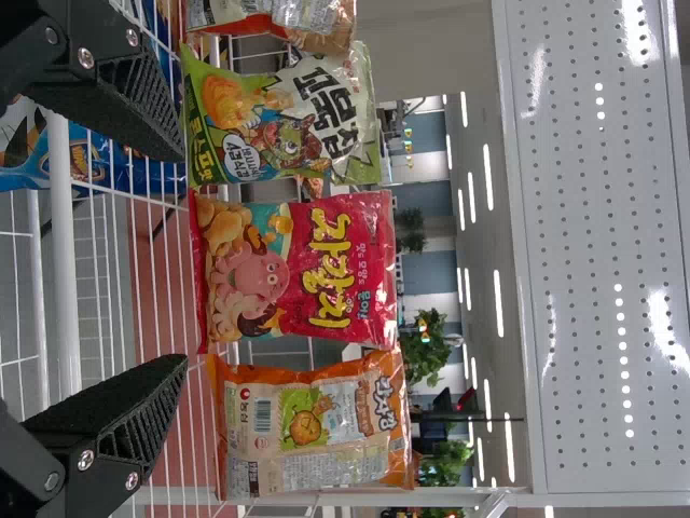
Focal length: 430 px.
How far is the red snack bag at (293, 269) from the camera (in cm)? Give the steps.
Real size: about 21.3 cm
Edge pixels: (195, 271), (394, 267)
Size in the image = sqrt((394 - 195)^2 + (271 - 267)^2) = 199 px
Depth = focal length * real size / size in the image = 430 * 21.3 / 199 = 46.0 cm
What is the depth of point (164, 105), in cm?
14.4
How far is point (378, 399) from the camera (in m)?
0.466
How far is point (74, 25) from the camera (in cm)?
10.3
